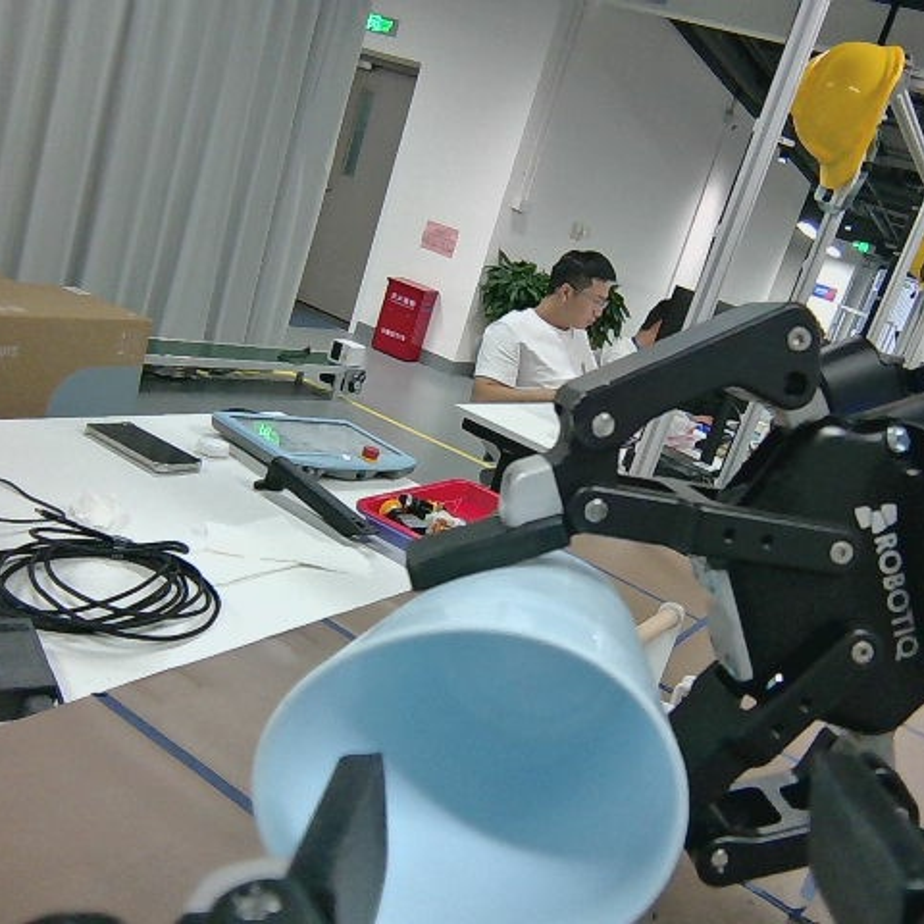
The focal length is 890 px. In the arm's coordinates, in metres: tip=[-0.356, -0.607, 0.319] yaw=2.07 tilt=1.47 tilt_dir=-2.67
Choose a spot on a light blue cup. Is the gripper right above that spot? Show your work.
Light blue cup: pixel (501, 693)
Spot straight below the gripper: below the image
Error right in the image ≈ -0.017 m
Error up in the image ≈ 0.074 m
Image right, in the arm's axes = (cos(yaw), sin(yaw)) = (cos(2.07), sin(2.07)) = (-0.479, 0.878)
Image up, in the arm's axes = (-sin(yaw), cos(yaw)) = (-0.878, -0.479)
Move = error right × image right + error up × image up = -0.017 × (-0.479, 0.878) + 0.074 × (-0.878, -0.479) = (-0.057, -0.050) m
Goal = tip + move = (-0.356, -0.607) + (-0.057, -0.050) = (-0.413, -0.657) m
Length of the move = √((-0.057)² + (-0.050)²) = 0.076 m
Lined up (within 0.02 m)? 0.076 ≥ 0.02, so no
